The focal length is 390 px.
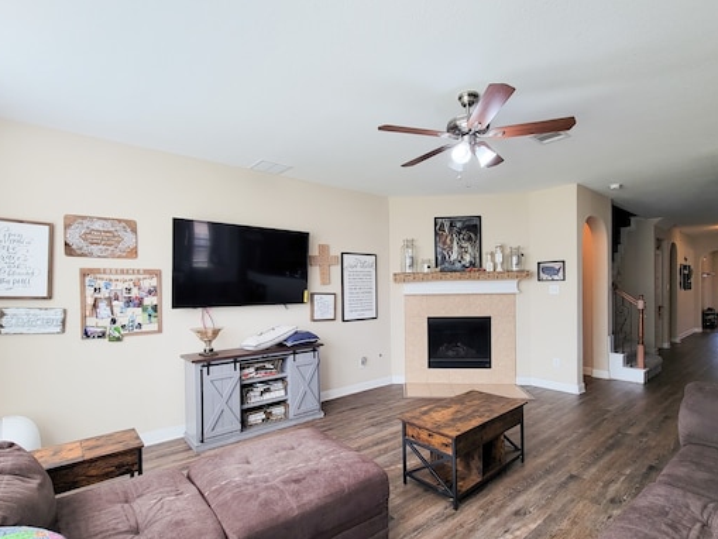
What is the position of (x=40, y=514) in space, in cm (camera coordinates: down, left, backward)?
(82, 107, -127)

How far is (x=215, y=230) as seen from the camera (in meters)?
3.73

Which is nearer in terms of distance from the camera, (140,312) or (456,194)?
(140,312)

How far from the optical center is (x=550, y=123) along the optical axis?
7.24 ft

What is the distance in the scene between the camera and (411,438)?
2523mm

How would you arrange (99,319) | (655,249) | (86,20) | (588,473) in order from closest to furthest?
1. (86,20)
2. (588,473)
3. (99,319)
4. (655,249)

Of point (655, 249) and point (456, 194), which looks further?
point (655, 249)

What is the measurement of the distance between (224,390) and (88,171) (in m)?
2.10

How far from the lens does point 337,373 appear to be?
4.67 metres

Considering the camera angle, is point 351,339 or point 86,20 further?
point 351,339

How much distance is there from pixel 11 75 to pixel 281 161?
6.36 ft

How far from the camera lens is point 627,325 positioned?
6886mm

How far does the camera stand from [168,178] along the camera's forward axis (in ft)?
11.7

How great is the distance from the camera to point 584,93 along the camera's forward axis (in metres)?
2.52

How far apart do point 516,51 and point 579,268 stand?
345cm

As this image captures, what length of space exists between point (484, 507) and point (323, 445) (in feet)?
3.61

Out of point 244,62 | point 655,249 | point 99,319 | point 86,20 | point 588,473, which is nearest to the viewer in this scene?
point 86,20

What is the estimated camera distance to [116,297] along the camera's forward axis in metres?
3.25

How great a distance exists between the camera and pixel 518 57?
6.99ft

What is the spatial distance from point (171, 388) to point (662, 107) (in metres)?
4.45

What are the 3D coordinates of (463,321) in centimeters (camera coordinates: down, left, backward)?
(72, -143, -522)

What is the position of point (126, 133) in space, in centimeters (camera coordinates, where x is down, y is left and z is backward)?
(-106, 183, -316)

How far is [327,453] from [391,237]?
144 inches
